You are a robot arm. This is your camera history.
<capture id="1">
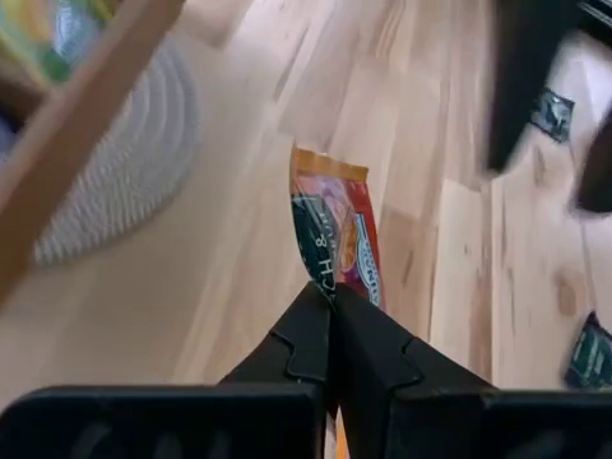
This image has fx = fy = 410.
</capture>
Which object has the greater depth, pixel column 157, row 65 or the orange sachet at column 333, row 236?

pixel column 157, row 65

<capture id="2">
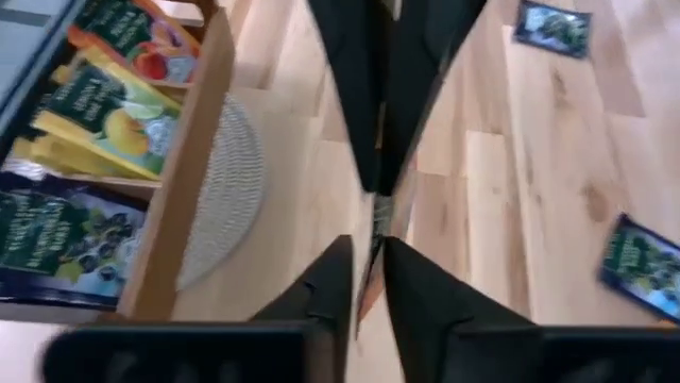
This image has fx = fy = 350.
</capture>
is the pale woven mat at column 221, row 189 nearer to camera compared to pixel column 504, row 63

yes

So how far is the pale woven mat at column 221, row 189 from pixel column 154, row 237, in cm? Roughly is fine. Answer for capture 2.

roughly 7 cm

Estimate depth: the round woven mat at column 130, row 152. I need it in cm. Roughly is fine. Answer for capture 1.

roughly 22 cm

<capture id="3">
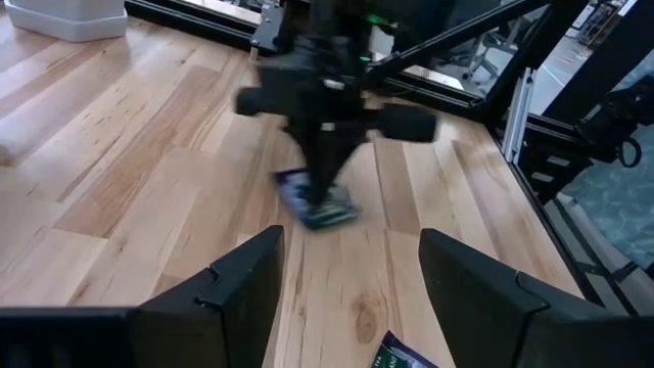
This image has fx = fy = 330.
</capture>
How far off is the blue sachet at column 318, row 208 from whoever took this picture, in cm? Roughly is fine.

roughly 32 cm

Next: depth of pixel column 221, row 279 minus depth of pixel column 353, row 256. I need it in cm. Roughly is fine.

roughly -23 cm

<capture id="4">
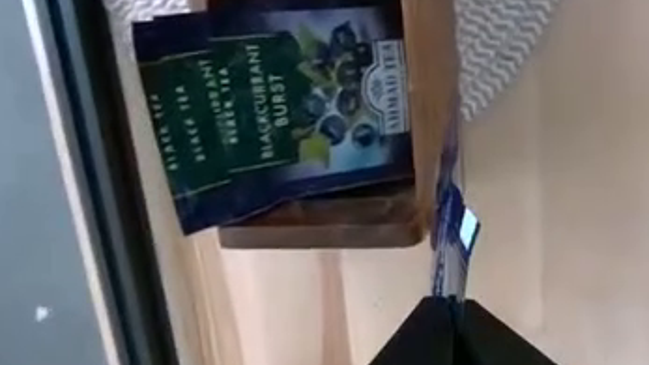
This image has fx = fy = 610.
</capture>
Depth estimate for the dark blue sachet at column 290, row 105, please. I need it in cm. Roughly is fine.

roughly 20 cm

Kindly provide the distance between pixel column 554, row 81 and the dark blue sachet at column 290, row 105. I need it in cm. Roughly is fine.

roughly 10 cm

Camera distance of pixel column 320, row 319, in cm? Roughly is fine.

roughly 28 cm

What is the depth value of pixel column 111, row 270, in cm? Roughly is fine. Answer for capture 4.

roughly 30 cm

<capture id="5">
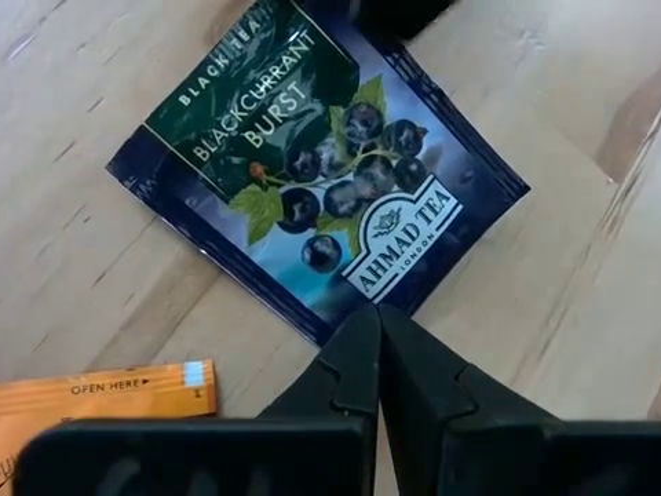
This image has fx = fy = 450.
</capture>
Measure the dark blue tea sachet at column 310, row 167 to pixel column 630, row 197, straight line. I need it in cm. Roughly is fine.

roughly 8 cm

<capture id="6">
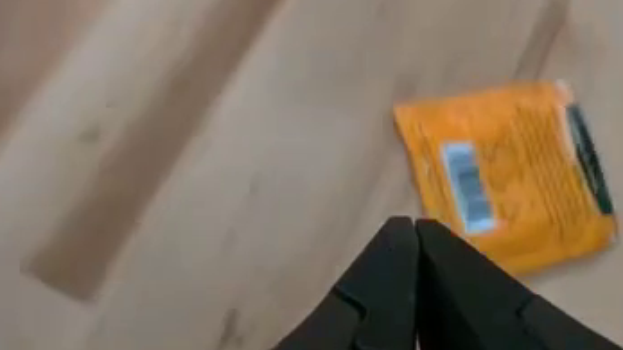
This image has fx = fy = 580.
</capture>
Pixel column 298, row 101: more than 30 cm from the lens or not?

no

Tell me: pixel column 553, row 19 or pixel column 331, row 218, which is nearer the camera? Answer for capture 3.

pixel column 331, row 218

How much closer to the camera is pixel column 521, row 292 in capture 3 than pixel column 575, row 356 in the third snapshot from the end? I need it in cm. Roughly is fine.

17 cm

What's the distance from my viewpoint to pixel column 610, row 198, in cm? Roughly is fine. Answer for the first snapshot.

roughly 8 cm

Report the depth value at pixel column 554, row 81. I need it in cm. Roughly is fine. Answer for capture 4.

roughly 22 cm

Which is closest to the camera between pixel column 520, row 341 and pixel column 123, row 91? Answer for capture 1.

pixel column 123, row 91

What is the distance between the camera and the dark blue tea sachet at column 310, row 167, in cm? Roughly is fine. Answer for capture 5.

roughly 9 cm

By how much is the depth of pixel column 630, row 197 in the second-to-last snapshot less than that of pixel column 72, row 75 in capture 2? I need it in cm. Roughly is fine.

9 cm

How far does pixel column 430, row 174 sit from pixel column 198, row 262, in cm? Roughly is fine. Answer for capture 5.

roughly 5 cm

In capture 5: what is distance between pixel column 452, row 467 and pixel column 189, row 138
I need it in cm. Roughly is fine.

roughly 7 cm

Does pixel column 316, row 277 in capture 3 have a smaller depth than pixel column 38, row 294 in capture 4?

yes

